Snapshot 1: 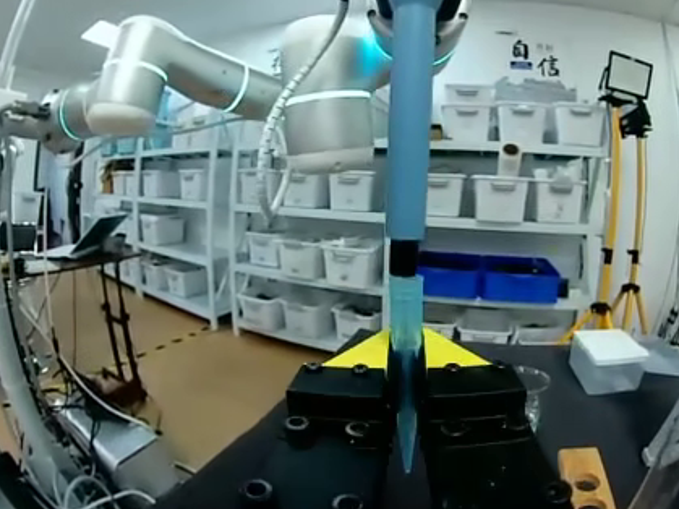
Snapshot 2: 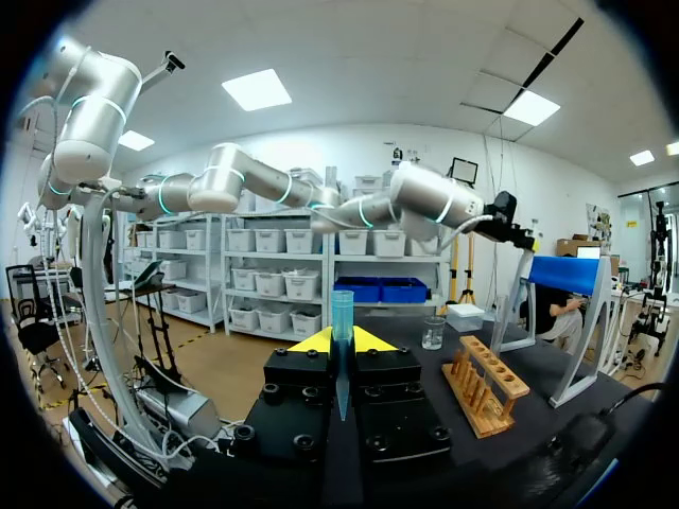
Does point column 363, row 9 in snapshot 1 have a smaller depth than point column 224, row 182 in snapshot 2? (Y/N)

N.

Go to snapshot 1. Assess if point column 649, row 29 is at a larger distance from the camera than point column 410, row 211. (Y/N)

Y.

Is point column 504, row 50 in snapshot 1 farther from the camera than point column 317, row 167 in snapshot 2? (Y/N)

N.

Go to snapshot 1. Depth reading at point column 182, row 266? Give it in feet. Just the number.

9.8

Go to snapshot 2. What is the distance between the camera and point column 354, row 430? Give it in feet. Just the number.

0.9

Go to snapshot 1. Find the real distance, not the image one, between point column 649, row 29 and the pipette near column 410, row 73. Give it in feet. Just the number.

9.9

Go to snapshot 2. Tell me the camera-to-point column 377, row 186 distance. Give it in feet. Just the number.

7.0

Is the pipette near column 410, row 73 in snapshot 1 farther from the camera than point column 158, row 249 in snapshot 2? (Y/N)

N.

